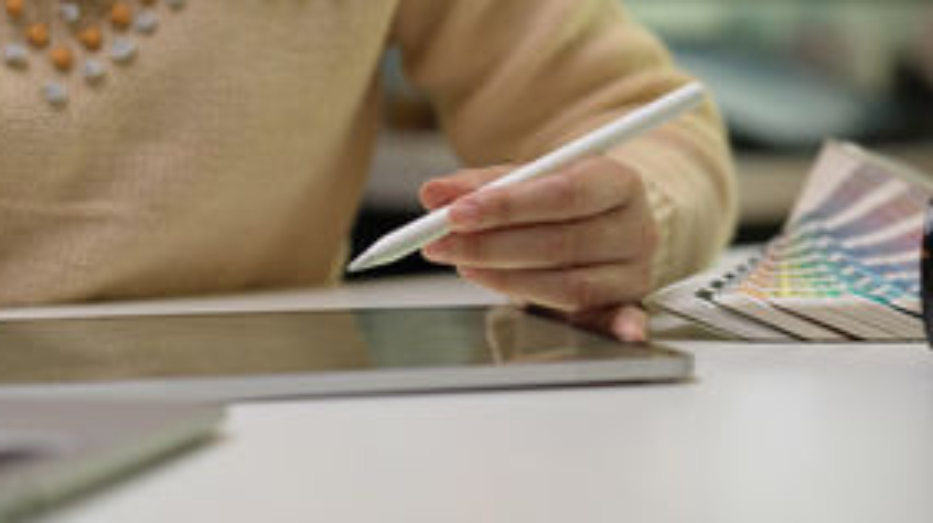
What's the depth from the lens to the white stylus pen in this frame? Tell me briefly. The white stylus pen sits 1.06 m from the camera.
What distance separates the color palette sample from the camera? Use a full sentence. The camera is separated from the color palette sample by 1.10 m.
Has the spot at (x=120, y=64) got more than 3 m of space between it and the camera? no
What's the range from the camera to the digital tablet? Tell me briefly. The digital tablet is at a depth of 0.94 m.
